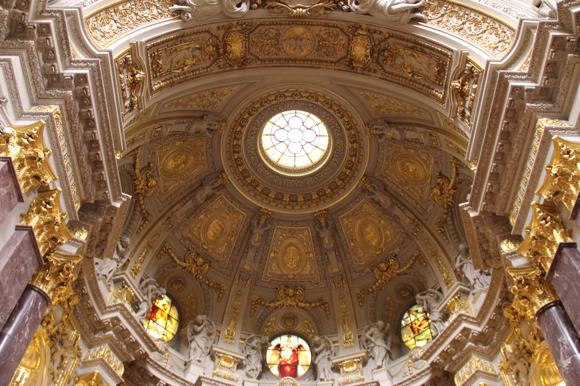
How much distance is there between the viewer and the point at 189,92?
13458 millimetres

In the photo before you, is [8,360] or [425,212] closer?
[8,360]

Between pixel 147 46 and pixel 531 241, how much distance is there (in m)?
8.85

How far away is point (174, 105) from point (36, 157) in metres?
6.46

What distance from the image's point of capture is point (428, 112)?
13175 mm

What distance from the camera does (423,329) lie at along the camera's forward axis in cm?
1481

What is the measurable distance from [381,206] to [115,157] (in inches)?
380

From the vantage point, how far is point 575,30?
26.7ft

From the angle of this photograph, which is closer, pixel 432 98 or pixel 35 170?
pixel 35 170

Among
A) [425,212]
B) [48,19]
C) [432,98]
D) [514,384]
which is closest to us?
[48,19]

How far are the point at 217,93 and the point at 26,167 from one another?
8.10 meters

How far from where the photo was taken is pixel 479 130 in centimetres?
945

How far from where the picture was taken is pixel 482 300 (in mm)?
11800

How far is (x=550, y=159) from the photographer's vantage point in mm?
8006

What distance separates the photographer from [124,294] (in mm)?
12977

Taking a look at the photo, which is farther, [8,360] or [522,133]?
[522,133]

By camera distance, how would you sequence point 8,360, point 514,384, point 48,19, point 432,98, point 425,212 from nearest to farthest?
point 8,360, point 48,19, point 514,384, point 432,98, point 425,212

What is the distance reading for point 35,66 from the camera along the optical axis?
7.98 metres

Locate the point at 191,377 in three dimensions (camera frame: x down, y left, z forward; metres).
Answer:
(5.14, 2.73, 13.21)

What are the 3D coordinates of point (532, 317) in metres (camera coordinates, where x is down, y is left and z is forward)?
(2.09, -4.07, 8.07)

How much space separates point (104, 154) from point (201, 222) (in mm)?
7514

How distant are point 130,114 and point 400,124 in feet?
26.3

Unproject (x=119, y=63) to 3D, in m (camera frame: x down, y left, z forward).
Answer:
(-2.73, 3.59, 10.09)
